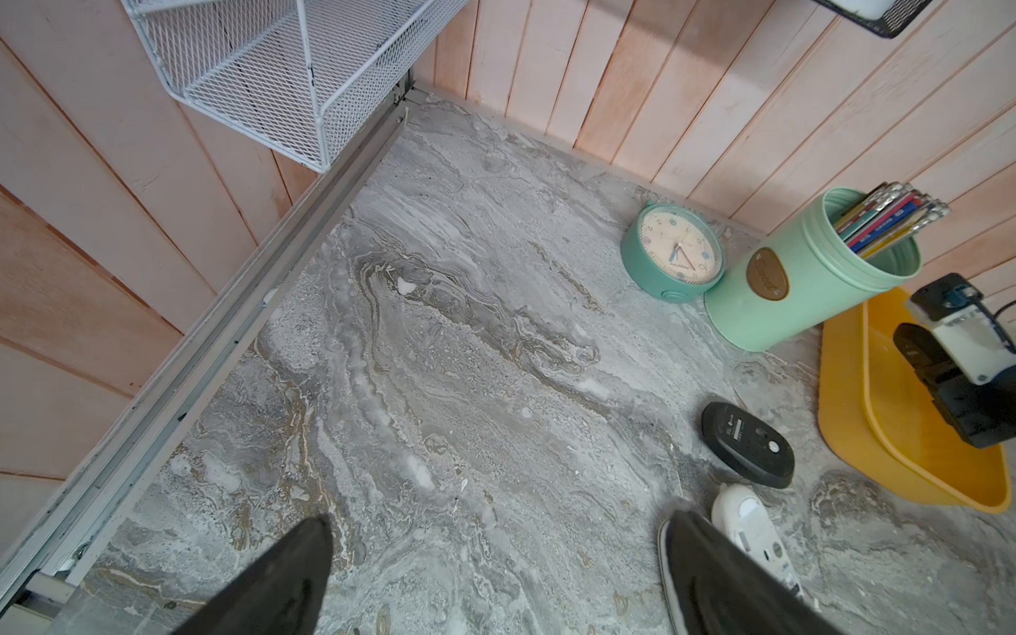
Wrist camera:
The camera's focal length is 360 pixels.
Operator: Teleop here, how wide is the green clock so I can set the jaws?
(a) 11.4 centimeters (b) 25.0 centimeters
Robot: (a) 11.4 centimeters
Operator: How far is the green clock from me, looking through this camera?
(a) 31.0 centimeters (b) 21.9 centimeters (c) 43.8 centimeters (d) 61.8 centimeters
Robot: (c) 43.8 centimeters
